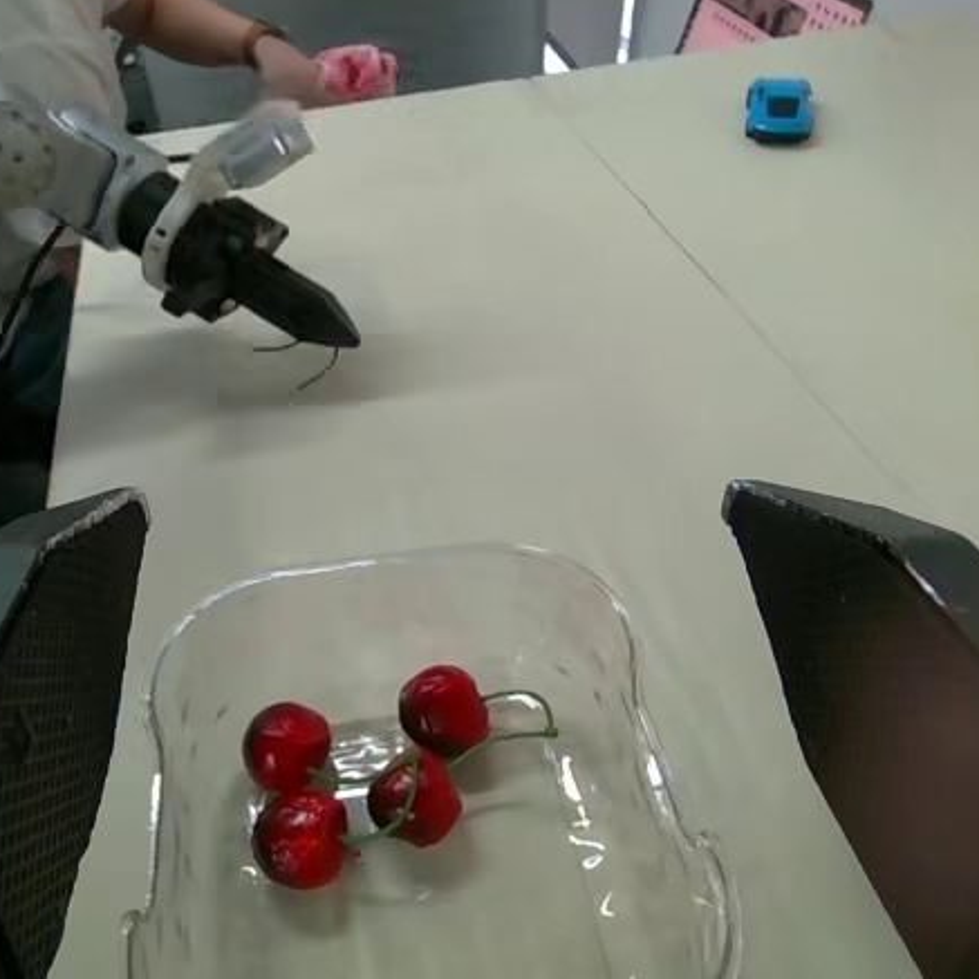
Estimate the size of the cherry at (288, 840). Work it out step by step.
Real size ≈ 3.0 cm
Edge pixels: (252, 840), (346, 840)
Size in pixels = 346 − 252 = 94 px
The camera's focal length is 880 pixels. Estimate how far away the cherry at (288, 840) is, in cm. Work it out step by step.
Distance = focal length × real size ÷ size in pixels = 880 × 3.0 ÷ 94 = 28.1 cm
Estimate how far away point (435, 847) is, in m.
0.292
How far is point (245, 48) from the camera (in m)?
0.997
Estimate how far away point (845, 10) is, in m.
0.844
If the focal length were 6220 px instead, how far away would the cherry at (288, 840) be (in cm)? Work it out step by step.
Distance = focal length × real size ÷ size in pixels = 6220 × 3.0 ÷ 94 = 198.5 cm
